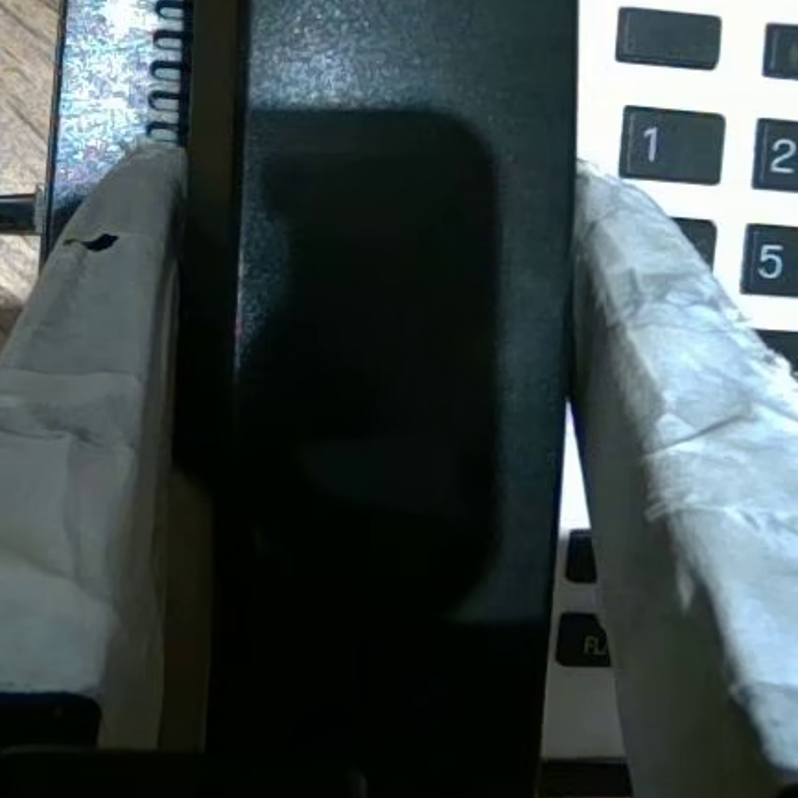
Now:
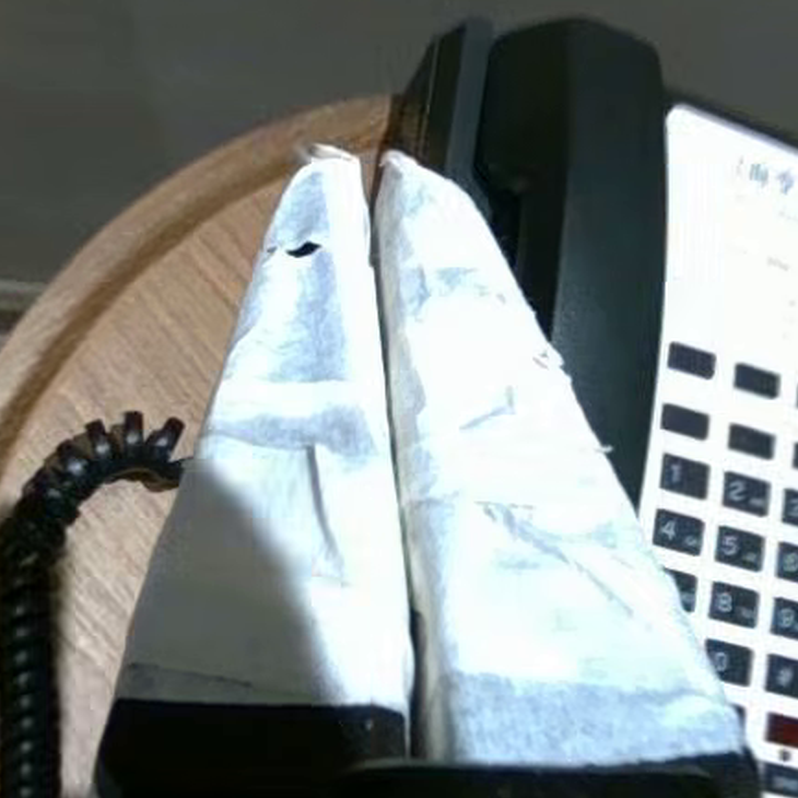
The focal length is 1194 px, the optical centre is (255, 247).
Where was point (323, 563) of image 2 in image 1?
moved
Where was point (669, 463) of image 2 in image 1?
[638, 125]
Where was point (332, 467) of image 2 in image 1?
moved
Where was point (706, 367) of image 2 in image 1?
out of view
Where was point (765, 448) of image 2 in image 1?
out of view
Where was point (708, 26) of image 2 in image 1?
out of view
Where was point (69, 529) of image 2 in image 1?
out of view
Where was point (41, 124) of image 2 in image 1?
out of view
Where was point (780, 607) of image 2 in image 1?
out of view
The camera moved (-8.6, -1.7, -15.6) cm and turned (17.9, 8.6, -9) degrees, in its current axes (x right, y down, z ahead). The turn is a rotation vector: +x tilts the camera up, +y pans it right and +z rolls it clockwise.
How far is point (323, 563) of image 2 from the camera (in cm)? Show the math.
In image 1: it moved, so can't triangulate
Depth ≈ 8.1 cm
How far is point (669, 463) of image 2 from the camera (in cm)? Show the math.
In image 1: (638, 125)
Lens distortion: small
Without the rotation = (638, 125) rotated by (-17.9, -8.6, 9) degrees = (439, 546)
Disparity in x = 439 - 669 = -230 px
Pixels from centre = 439 - 255 = 184 px
Depth = (focal length * move right - pixels from centre * move ahead) / disparity = (1194 * (-8.6) - 184 * (-15.6)) / (-230) = (-10268.4 - (-2870.4)) / (-230) = -7398 / (-230) = 32.2 cm
